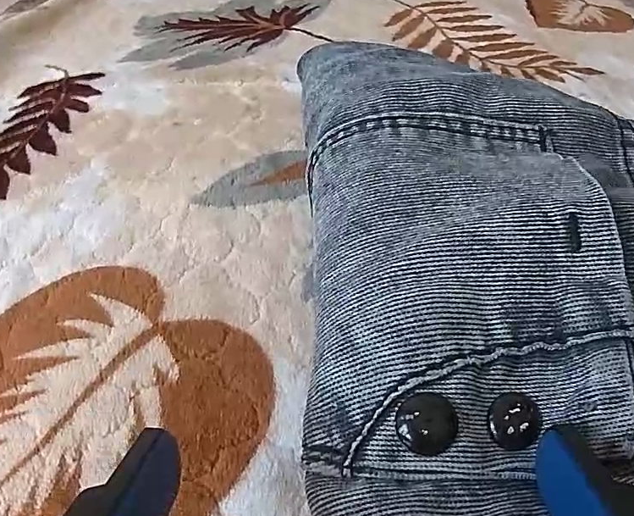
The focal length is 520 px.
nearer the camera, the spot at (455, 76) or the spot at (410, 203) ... The spot at (410, 203)
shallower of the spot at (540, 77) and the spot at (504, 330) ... The spot at (504, 330)
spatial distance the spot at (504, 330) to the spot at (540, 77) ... 25.8 cm
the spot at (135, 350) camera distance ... 16.5 cm
